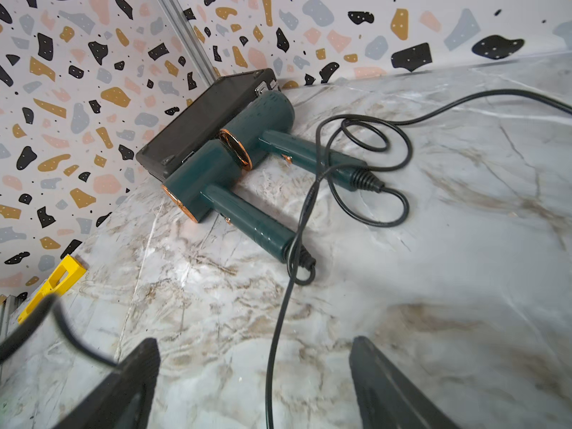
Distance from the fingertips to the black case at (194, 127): 44.4 cm.
